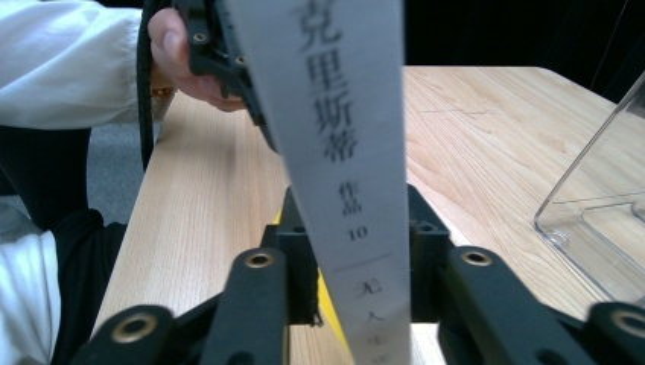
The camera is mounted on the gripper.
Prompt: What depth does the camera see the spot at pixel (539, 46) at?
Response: ~1281 millimetres

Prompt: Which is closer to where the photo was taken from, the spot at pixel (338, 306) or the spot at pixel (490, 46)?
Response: the spot at pixel (338, 306)

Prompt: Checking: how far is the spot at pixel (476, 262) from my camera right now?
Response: ~72 millimetres

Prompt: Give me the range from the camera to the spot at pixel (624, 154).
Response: ~218 millimetres

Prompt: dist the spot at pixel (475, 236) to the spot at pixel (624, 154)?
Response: ~108 millimetres

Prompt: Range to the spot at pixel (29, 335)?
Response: ~210 millimetres

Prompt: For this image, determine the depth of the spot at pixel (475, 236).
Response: ~246 millimetres

